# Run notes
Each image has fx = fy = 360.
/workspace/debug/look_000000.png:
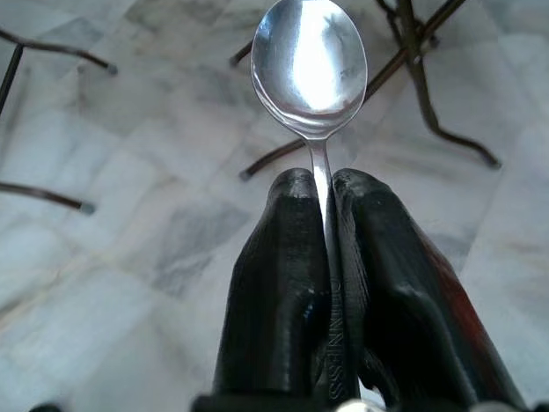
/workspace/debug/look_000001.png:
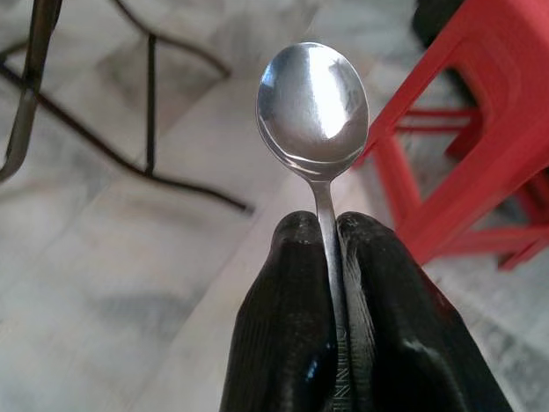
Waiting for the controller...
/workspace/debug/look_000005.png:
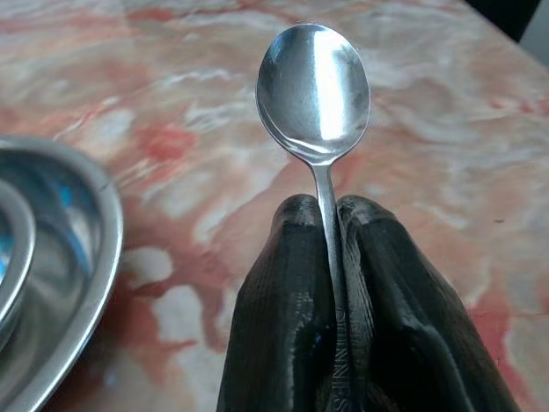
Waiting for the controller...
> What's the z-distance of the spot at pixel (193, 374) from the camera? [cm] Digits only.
14.6
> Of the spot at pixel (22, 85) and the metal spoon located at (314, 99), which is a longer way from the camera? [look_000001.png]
spot at pixel (22, 85)
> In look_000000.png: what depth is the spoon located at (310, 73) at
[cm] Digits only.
11.3
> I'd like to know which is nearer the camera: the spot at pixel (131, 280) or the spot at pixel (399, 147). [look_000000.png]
spot at pixel (131, 280)
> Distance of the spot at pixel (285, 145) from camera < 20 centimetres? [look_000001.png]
yes
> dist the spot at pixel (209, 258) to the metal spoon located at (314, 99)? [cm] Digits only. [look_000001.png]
67.0
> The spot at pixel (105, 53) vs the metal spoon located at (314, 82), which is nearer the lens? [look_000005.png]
metal spoon located at (314, 82)
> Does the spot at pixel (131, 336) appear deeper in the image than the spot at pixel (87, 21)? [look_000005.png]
no
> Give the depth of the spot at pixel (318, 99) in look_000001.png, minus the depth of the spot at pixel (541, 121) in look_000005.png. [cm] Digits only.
-16.2
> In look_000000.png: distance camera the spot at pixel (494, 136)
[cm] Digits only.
93.6
